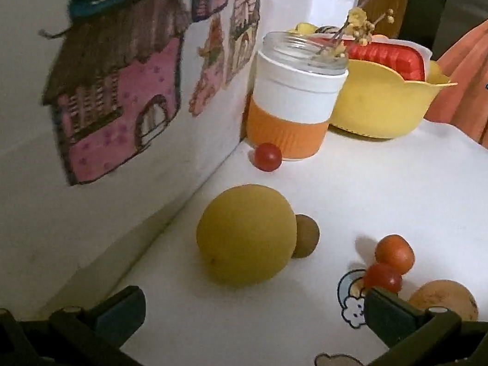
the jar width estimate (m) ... 0.075
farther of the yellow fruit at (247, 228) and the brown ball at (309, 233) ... brown ball
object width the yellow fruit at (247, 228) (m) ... 0.058
